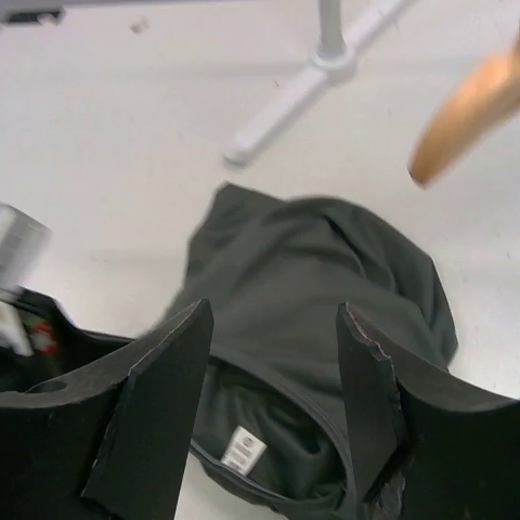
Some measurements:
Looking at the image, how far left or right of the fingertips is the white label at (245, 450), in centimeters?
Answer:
Probably 3.0 cm left.
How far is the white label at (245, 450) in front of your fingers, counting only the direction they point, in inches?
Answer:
That'd be 0.7 in.
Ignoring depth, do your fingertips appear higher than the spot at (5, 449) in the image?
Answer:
Yes.
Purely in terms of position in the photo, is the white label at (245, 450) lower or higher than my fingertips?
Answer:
In the photo, the white label at (245, 450) appears lower than the fingertips.
